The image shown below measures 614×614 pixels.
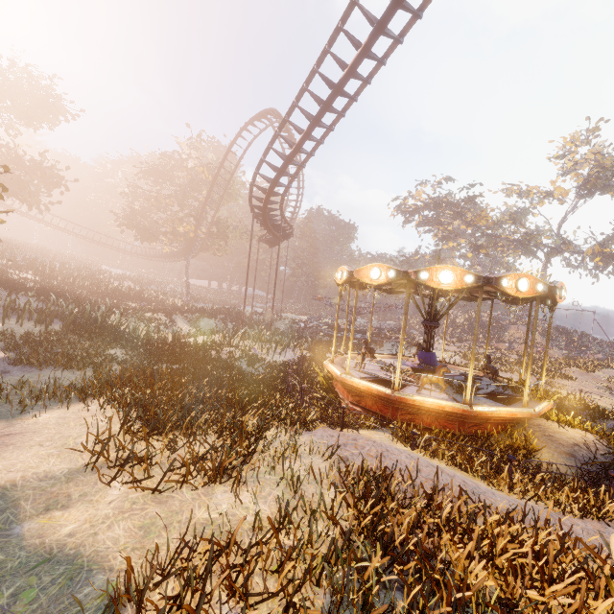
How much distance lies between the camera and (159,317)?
952 inches

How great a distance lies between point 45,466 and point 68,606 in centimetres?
232

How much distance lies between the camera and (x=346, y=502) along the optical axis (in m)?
3.95

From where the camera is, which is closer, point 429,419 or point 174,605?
point 174,605

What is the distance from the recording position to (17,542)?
2.91 metres

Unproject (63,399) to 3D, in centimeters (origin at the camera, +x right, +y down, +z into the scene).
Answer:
(-496, 189, 627)

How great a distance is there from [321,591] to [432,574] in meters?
1.01

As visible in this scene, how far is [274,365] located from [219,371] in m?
4.80

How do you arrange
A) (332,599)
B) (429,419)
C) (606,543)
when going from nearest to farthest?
(332,599) → (606,543) → (429,419)

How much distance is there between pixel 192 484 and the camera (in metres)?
3.88

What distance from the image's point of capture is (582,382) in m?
21.5

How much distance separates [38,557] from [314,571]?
2.50 meters

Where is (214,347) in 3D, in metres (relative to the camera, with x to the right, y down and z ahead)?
(-4.45, 1.96, 14.76)

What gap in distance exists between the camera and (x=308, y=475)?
14.5ft

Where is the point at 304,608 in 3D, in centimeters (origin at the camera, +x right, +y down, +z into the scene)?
(-2, 215, 219)

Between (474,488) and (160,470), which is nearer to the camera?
(160,470)

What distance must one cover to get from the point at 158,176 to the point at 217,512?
4088 centimetres

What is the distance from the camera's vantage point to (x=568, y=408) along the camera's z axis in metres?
12.5

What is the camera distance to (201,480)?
4176mm

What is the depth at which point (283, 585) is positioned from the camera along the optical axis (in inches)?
109

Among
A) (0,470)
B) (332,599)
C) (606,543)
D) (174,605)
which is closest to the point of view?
(174,605)

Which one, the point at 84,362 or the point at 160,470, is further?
the point at 84,362

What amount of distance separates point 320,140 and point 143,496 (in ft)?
55.8
